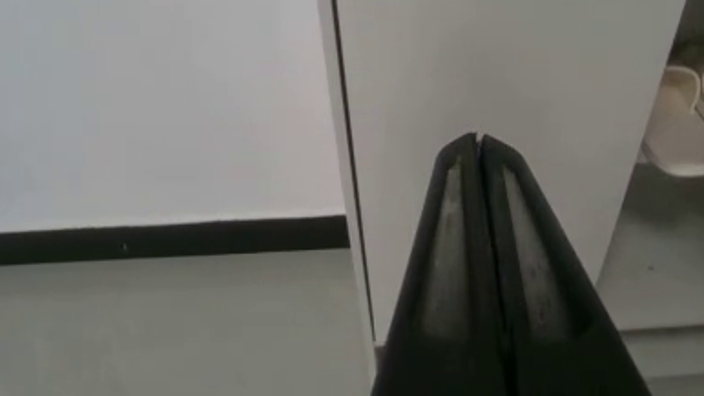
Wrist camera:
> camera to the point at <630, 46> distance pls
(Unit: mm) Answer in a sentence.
In camera coordinates, the point at <630, 46> has a depth of 399 millimeters.
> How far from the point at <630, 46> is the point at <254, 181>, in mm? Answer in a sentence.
The vector from the point at <254, 181> to the point at <630, 46> has a length of 571 millimeters.
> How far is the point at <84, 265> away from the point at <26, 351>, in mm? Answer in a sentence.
From the point at <84, 265> to the point at <26, 351> it is 141 millimeters.
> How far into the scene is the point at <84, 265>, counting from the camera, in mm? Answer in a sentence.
In camera coordinates, the point at <84, 265> has a depth of 965 millimeters.
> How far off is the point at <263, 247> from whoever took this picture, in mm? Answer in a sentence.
The depth of the point at <263, 247> is 935 millimeters.
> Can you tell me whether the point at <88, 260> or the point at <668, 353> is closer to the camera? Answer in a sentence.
The nearer to the camera, of the point at <88, 260> and the point at <668, 353>, is the point at <668, 353>.
